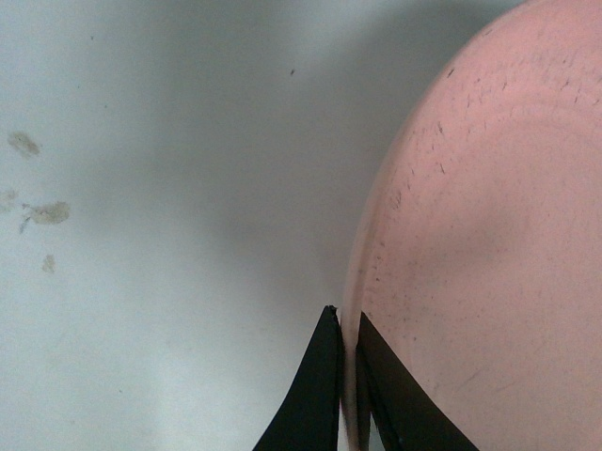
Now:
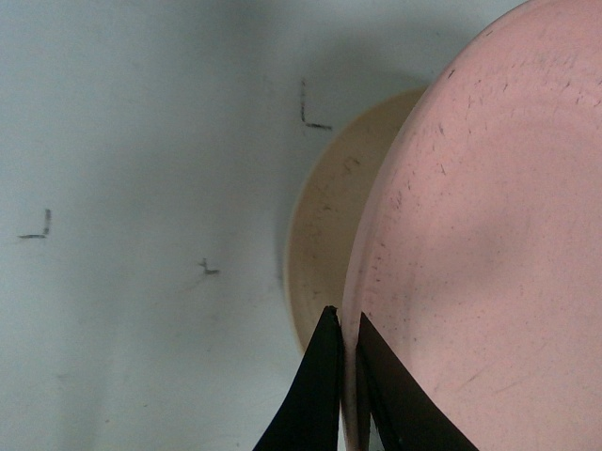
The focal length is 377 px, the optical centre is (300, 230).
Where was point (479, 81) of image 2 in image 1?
moved
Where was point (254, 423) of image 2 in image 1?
out of view
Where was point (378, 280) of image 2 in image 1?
moved
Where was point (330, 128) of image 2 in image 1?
out of view
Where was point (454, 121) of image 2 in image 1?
moved
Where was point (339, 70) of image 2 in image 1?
out of view
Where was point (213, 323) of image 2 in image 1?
out of view
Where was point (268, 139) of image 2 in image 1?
out of view
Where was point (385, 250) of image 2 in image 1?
moved
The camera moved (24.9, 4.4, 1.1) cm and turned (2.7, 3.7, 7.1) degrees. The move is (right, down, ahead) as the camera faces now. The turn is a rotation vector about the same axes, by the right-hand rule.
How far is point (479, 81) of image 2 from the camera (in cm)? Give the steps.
In image 1: it moved, so can't triangulate
Depth by eye ~ 12.6 cm
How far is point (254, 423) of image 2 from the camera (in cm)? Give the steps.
In image 1: out of view, so can't triangulate
Depth by eye ~ 21.2 cm
